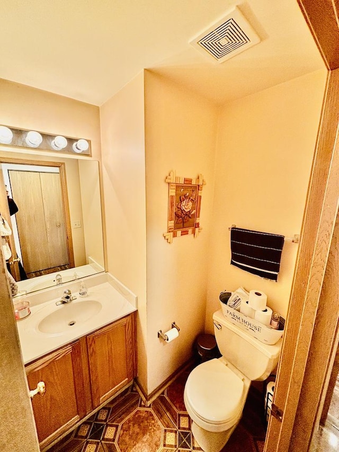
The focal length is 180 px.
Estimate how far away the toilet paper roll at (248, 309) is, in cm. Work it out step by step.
Endpoints: (247, 300), (247, 316)
Real span ≈ 12.2 cm
Span in pixels = 316 - 300 = 16 px
Depth = focal length · real span / span in pixels = 180 · 12.2 / 16 = 137.2 cm
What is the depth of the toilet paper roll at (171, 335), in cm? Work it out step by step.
Endpoints: (165, 341), (179, 332)
Real span ≈ 13.6 cm
Span in pixels = √((179 - 165)² + (341 - 332)²) = 17 px
Depth = focal length · real span / span in pixels = 180 · 13.6 / 17 = 144.0 cm
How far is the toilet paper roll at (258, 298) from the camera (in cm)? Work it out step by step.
Endpoints: (257, 290), (257, 310)
Real span ≈ 14.5 cm
Span in pixels = 310 - 290 = 20 px
Depth = focal length · real span / span in pixels = 180 · 14.5 / 20 = 130.5 cm
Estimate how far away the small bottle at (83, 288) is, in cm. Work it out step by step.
Endpoints: (82, 281), (82, 296)
Real span ≈ 14.1 cm
Span in pixels = 296 - 281 = 15 px
Depth = focal length · real span / span in pixels = 180 · 14.1 / 15 = 169.2 cm
